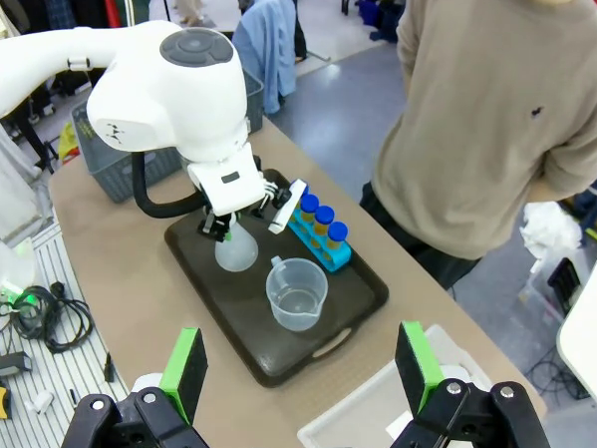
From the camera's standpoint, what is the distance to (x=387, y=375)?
0.569 meters

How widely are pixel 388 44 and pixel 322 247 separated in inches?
109.64

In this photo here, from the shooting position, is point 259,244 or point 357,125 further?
point 357,125

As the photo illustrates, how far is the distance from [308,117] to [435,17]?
1.835 m

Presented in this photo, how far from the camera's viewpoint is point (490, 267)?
1648 millimetres

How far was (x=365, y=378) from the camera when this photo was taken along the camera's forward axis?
581 millimetres

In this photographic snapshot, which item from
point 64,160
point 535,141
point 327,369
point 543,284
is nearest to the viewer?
point 535,141

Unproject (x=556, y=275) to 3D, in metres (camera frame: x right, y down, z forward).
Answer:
(1.172, 0.230, 1.337)

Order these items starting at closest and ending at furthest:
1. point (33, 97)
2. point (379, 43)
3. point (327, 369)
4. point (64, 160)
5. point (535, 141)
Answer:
point (535, 141)
point (327, 369)
point (64, 160)
point (33, 97)
point (379, 43)

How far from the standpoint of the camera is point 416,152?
2.182 feet

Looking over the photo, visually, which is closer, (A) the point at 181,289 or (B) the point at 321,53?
(A) the point at 181,289

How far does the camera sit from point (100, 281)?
26.98 inches

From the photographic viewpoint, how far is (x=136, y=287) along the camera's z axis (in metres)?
0.679

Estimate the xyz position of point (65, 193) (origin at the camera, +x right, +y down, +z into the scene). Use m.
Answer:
(-0.613, -0.084, 0.813)

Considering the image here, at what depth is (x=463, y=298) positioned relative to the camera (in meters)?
1.571

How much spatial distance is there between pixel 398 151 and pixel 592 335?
62.1 centimetres

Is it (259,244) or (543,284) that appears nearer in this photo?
(259,244)

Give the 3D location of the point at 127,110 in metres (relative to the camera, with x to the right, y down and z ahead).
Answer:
(-0.167, -0.112, 0.315)

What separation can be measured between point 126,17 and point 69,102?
154.5 cm

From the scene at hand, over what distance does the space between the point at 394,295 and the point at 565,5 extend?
0.570 m

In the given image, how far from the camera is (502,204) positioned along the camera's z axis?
0.617m

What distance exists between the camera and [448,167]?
61.8 centimetres

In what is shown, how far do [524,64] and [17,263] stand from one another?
118.1 cm
